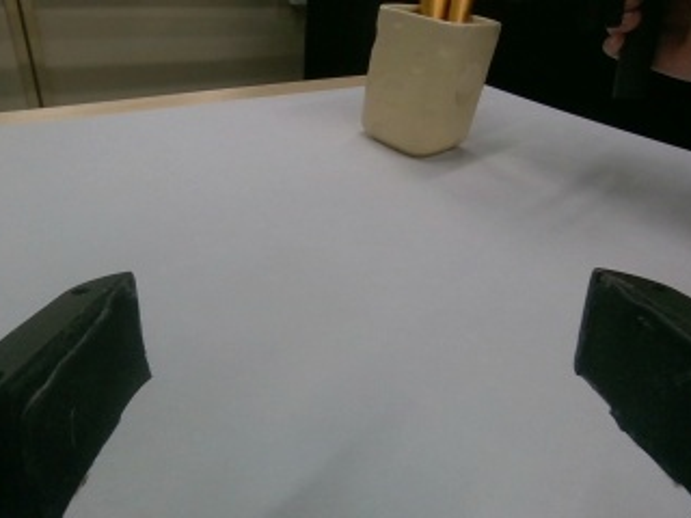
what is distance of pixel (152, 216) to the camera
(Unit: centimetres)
Approx. 27.6 centimetres
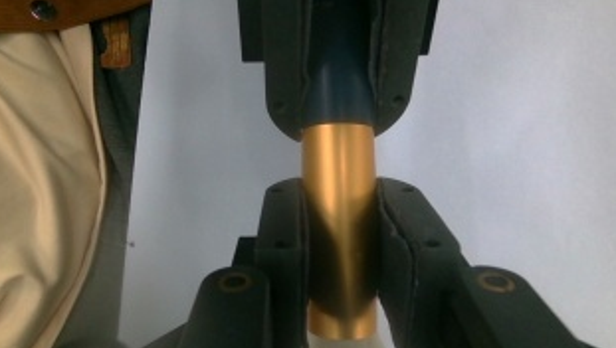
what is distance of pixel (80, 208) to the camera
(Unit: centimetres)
Approx. 25.0 centimetres
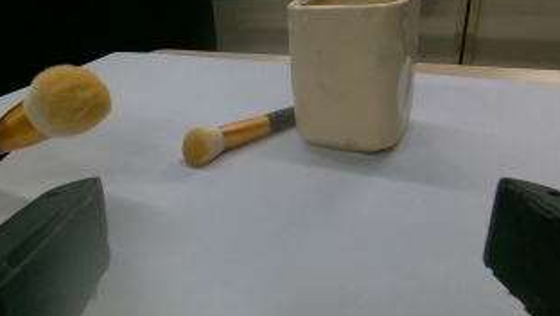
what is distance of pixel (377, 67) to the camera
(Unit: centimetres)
Approx. 25.9 centimetres
